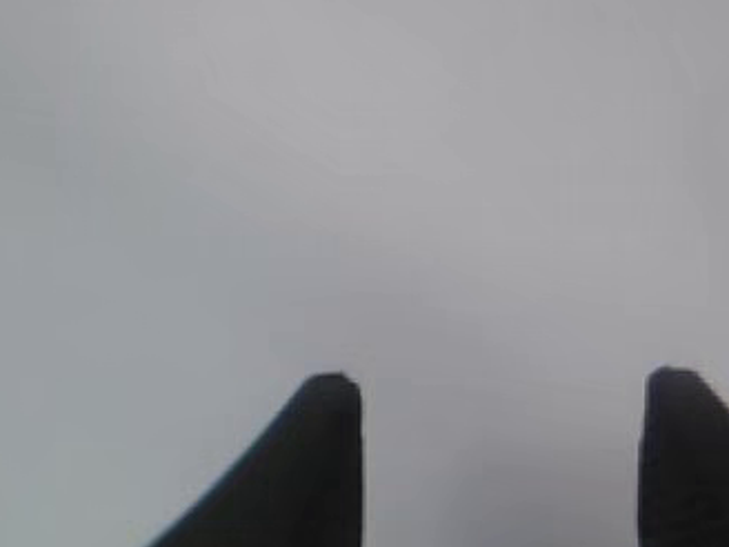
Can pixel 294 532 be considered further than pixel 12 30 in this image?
No

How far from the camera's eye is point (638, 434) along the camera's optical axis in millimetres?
384

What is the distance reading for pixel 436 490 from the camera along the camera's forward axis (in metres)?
0.389

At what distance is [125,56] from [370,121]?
0.086m

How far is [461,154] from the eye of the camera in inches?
14.88

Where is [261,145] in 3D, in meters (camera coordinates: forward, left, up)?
(0.380, 0.036, 0.044)

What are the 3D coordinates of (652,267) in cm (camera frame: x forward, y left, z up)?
(37.9, -10.1, 0.2)

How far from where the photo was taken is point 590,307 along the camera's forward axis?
1.250 feet

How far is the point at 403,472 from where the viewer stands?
1.275ft

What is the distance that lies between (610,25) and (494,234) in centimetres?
8.4

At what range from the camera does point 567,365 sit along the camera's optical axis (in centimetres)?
38.3

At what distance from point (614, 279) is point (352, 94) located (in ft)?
0.369

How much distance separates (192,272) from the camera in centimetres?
38.5

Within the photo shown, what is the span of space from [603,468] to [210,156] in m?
0.174

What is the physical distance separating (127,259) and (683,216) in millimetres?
193

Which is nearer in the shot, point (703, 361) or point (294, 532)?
point (294, 532)

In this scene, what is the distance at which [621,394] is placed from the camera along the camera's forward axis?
1.258ft

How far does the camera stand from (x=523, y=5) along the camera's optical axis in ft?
1.223

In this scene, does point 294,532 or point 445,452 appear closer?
point 294,532

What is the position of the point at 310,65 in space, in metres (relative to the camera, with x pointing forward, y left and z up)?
(0.377, 0.019, 0.072)

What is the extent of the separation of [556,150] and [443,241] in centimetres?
5.1
